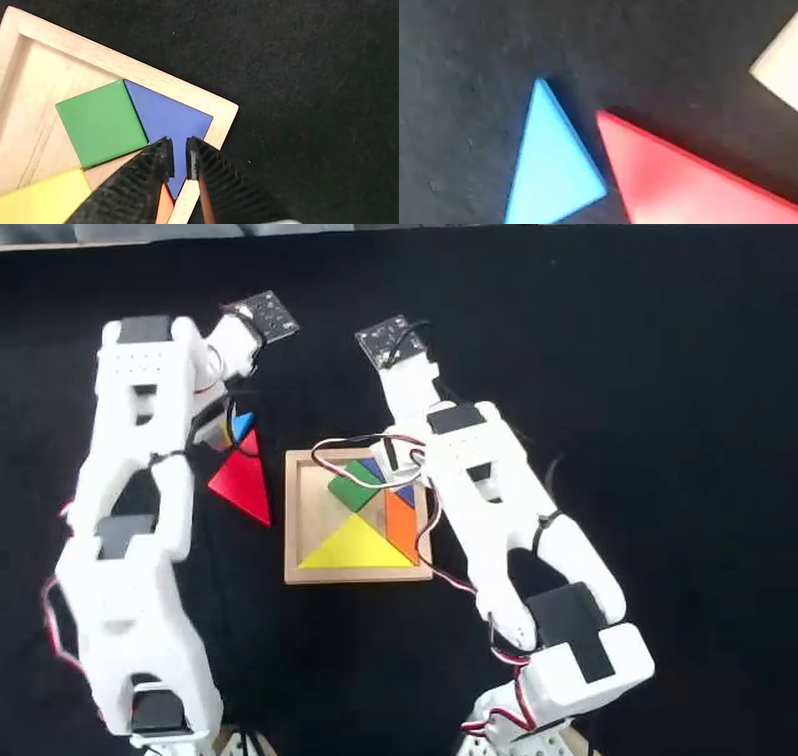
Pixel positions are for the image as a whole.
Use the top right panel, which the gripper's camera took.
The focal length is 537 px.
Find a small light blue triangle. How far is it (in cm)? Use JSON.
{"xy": [552, 165], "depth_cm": 14.8}
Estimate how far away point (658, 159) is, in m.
0.140
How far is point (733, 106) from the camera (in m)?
0.139
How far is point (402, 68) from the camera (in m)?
0.155
